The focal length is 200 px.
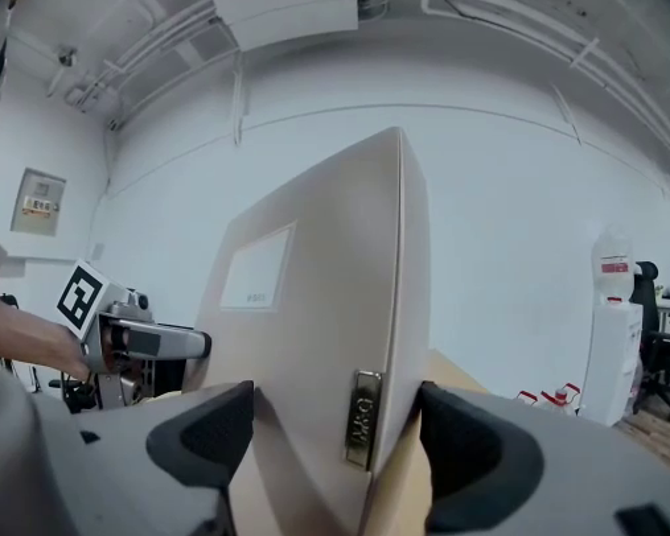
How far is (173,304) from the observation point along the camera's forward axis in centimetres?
105.5

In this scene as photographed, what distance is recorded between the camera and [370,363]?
0.059 m

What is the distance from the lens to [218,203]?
106.4cm

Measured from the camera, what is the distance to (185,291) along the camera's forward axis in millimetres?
1048

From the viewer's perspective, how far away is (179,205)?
1.117m

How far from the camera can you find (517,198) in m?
0.845

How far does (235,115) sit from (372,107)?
885 millimetres

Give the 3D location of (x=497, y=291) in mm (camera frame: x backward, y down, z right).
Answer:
(-822, 103, 810)

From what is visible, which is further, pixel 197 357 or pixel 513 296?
pixel 513 296

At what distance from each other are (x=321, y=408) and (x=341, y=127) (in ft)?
4.155

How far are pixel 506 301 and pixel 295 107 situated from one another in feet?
5.358

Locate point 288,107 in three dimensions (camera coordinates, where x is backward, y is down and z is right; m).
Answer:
(-1.073, -1.016, -0.293)

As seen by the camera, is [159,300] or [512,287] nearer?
[512,287]

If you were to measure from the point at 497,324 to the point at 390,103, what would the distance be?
1.359 m

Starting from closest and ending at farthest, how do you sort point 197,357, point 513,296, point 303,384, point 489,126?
point 303,384, point 197,357, point 513,296, point 489,126

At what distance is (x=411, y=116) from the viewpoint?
3.162 feet

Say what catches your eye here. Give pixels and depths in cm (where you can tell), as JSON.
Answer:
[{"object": "box", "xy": [312, 341]}, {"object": "small metal clasp", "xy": [361, 437], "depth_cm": 5.0}]

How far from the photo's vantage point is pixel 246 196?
3.411ft
